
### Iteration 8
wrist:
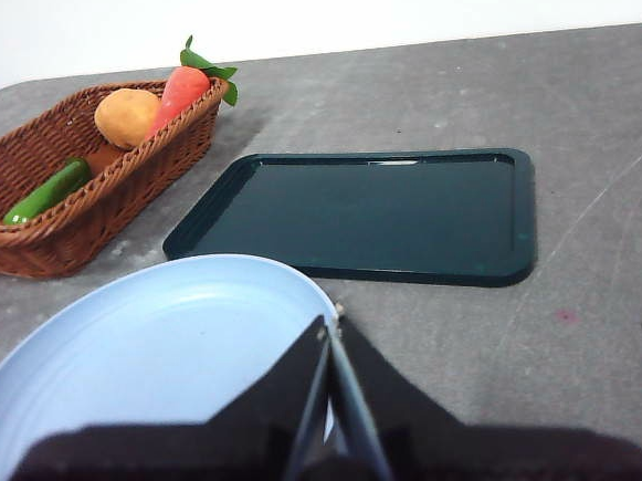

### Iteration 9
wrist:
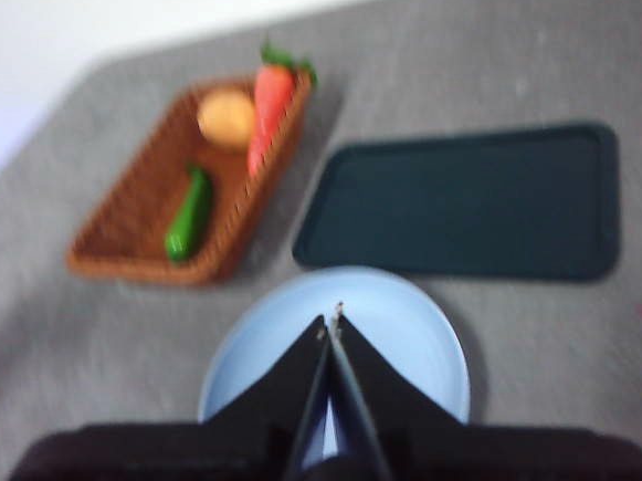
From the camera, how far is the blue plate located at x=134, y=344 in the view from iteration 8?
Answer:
about 0.311 m

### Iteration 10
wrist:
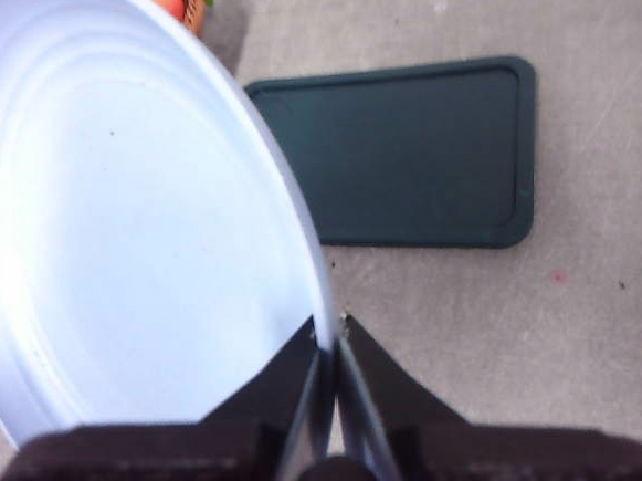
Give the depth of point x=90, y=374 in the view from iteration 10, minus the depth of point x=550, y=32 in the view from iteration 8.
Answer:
-0.436 m
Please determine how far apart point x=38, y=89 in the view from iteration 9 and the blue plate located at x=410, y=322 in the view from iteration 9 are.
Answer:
about 1.046 m
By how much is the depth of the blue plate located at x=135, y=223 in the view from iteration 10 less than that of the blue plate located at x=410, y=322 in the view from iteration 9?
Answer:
0.206 m
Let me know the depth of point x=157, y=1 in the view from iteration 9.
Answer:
about 0.843 m
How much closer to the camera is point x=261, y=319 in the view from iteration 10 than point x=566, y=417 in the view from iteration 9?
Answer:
0.154 m
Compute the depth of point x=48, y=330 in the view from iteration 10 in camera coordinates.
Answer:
about 0.209 m
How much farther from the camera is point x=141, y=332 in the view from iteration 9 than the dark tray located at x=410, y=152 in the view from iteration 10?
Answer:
0.086 m
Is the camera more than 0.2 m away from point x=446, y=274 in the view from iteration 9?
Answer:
yes
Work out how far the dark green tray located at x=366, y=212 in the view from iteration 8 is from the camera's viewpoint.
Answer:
about 0.383 m
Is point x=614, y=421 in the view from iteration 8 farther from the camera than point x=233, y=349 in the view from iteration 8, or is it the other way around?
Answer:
point x=233, y=349 in the view from iteration 8
